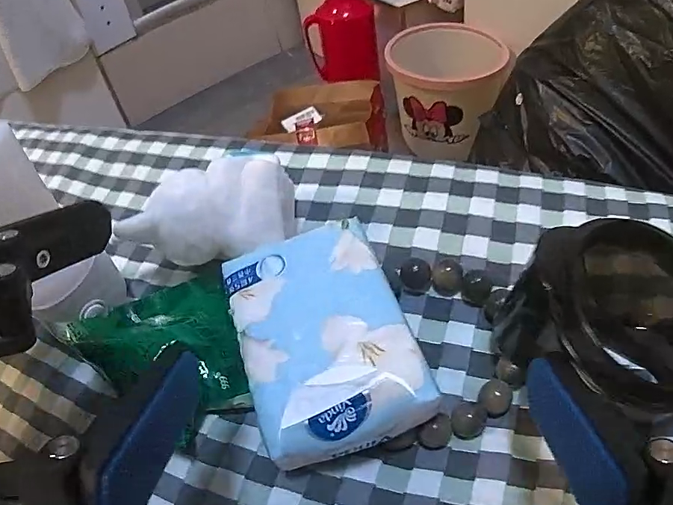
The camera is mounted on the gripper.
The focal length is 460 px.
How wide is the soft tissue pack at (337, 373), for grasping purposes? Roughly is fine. 2 in
